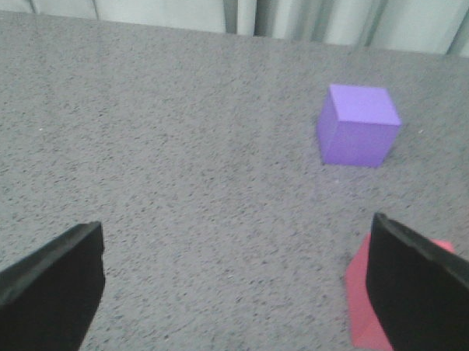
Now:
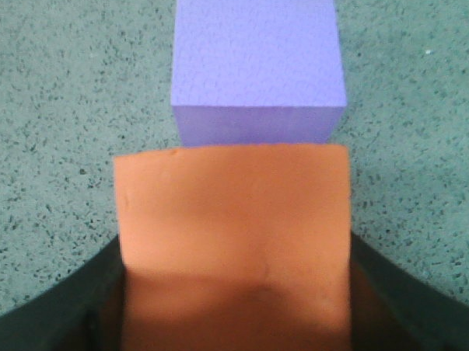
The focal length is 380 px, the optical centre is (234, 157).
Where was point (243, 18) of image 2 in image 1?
[356, 99]
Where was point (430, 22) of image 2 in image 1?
[419, 120]
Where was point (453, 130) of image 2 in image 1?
[438, 159]
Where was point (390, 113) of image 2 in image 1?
[409, 151]
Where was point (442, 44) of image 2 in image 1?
[427, 129]
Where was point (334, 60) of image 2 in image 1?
[393, 113]
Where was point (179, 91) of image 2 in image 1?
[340, 117]
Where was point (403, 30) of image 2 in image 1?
[408, 122]
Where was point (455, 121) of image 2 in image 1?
[438, 156]
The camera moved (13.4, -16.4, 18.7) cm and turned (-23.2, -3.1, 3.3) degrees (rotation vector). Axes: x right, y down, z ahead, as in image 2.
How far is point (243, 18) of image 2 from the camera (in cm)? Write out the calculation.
Match in image 1: (356, 99)
Lens distortion: small
Without the rotation = (356, 99) rotated by (23.2, 3.1, -3.3) degrees = (393, -92)
Disparity in x = 393 - 243 = 150 px
Pixels from centre = 393 - 234 = 159 px
Depth = (focal length * move right - pixels from centre * move ahead) / disparity = (380 * 13.4 - 159 * 18.7) / 150 = (5092 - 2973.3) / 150 = 2118.7 / 150 = 14.1 cm
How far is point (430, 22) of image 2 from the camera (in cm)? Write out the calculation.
Match in image 1: (419, 120)
Lens distortion: small
Without the rotation = (419, 120) rotated by (23.2, 3.1, -3.3) degrees = (467, -70)
Disparity in y = -70 - 22 = -92 px
Pixels from centre = -70 - 157 = -227 px
Depth = (focal length * move down - pixels from centre * move ahead) / disparity = (380 * (-16.4) - (-227) * 18.7) / (-92) = (-6232 - (-4244.9)) / (-92) = -1987.1 / (-92) = 21.6 cm
